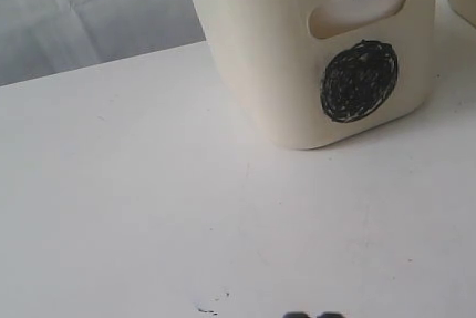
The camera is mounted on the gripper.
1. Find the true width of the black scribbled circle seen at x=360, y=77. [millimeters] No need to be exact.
68 mm
